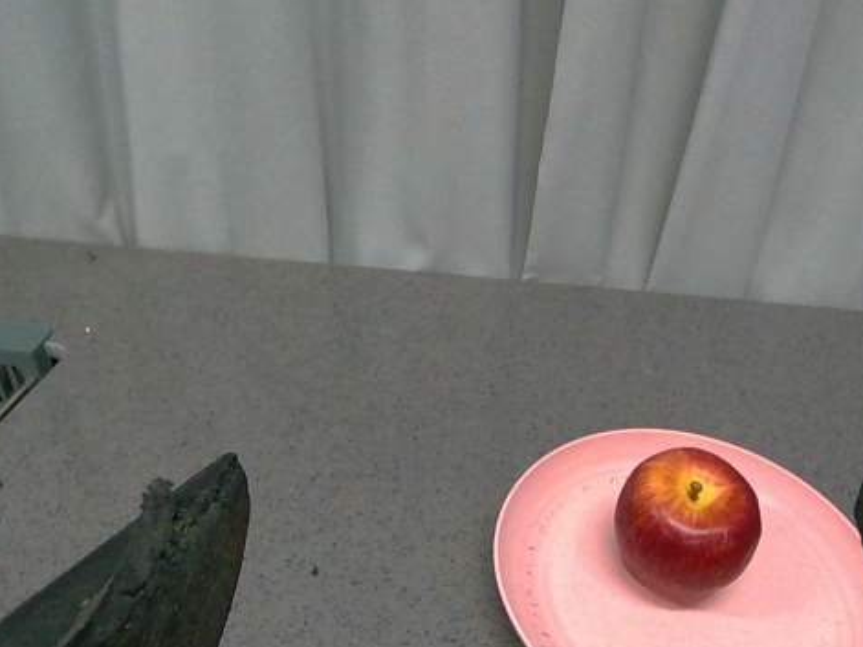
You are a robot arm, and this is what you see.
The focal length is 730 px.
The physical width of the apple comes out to 7.9 centimeters.
